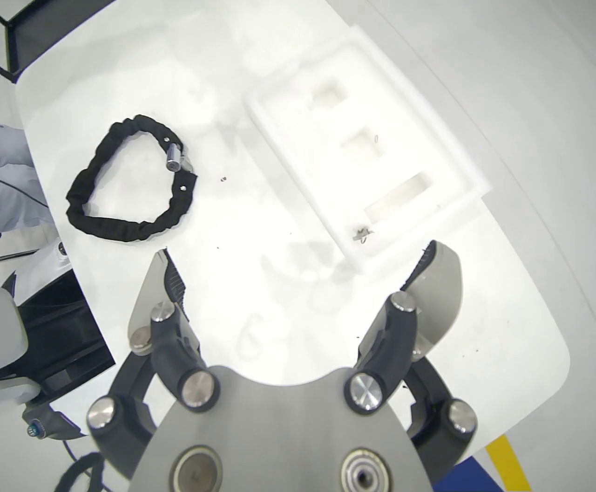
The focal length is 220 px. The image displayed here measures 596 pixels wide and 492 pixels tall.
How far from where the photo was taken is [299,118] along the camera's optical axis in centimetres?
30.8

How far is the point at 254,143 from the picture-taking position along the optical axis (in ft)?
1.134

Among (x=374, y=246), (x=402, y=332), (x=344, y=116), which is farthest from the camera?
(x=344, y=116)

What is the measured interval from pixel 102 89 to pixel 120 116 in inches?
2.91

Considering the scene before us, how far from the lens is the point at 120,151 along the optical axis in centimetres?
35.8

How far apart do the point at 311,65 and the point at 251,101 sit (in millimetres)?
104

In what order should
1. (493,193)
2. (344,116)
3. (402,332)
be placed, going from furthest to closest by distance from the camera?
1. (493,193)
2. (344,116)
3. (402,332)

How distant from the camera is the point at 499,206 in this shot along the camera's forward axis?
88.3 centimetres

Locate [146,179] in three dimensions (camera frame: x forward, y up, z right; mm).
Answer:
(352, 91, -232)

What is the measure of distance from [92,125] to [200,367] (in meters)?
0.494

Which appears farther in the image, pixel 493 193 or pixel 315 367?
pixel 493 193

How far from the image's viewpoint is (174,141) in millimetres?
335

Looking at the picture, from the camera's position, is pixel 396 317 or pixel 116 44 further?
pixel 116 44

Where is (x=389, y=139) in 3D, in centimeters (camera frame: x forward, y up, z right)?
(30.2, 13.3, 13.6)

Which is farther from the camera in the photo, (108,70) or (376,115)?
(108,70)

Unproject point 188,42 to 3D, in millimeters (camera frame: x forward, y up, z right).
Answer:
(367, 336, -178)

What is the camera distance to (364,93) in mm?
306

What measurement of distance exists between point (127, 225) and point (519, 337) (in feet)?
1.989

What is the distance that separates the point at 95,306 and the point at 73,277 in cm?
46.3

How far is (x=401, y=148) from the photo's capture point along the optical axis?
0.982ft

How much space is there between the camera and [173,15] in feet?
1.231

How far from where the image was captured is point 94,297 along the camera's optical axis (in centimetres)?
34.1

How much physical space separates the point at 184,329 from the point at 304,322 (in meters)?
0.260
